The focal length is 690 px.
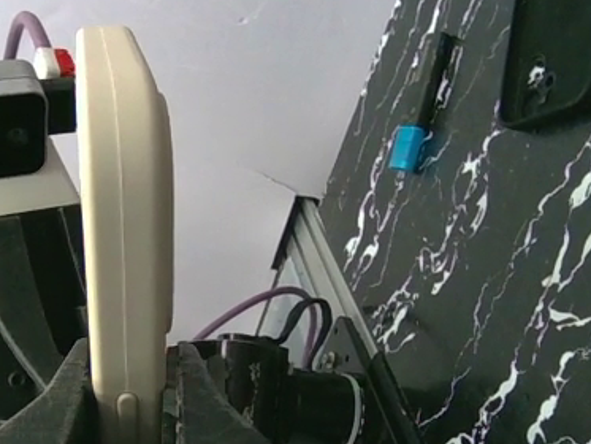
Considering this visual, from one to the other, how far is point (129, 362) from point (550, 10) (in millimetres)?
400

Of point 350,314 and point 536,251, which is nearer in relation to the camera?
point 536,251

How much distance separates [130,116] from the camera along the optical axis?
0.094m

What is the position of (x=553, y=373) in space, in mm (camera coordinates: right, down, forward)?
(126, 76, 363)

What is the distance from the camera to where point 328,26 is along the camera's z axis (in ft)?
2.340

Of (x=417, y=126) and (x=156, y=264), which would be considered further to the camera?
(x=417, y=126)

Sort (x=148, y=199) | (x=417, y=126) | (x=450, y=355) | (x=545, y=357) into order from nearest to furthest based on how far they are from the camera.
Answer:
1. (x=148, y=199)
2. (x=545, y=357)
3. (x=450, y=355)
4. (x=417, y=126)

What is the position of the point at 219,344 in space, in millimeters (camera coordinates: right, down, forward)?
(-56, 89, 490)

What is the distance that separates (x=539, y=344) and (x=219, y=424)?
1.038ft

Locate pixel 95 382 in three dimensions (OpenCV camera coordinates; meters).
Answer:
(-0.031, 0.025, 0.101)

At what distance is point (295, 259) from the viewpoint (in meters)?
0.790

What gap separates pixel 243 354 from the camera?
0.482 m

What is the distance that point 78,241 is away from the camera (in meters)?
0.265

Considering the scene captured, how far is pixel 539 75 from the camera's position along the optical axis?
0.432 meters

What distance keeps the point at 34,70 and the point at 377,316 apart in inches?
14.44

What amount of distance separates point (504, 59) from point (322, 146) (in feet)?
1.038

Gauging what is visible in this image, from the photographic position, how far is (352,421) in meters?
0.513

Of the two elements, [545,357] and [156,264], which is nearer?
[156,264]

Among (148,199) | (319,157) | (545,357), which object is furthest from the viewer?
(319,157)

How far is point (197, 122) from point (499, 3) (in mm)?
341

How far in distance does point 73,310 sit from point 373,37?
0.539 metres

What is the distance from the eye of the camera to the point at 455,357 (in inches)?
17.52

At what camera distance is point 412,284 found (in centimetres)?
52.0
